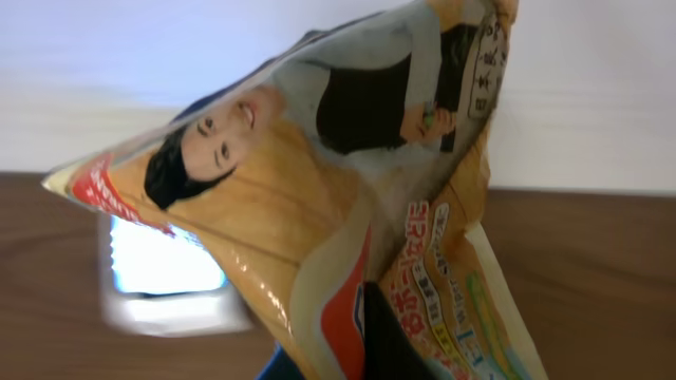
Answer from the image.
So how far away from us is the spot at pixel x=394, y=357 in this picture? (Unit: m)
0.061 metres.
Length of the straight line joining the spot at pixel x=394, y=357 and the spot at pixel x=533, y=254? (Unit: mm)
357 millimetres.
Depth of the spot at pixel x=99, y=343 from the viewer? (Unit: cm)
31.2 centimetres.
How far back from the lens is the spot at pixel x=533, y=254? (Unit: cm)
35.6 centimetres.
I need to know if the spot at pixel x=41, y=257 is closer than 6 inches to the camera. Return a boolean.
False
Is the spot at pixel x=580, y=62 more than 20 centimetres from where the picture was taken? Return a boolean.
True
